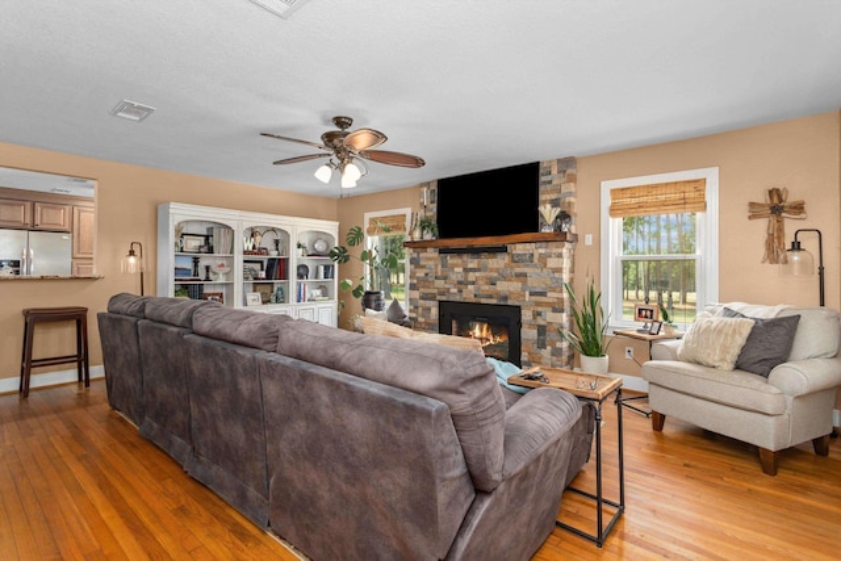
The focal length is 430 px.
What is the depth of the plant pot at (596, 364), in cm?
410.9
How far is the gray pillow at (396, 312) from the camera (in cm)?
470.7
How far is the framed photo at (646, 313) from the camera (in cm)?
395.7
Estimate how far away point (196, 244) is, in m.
5.402
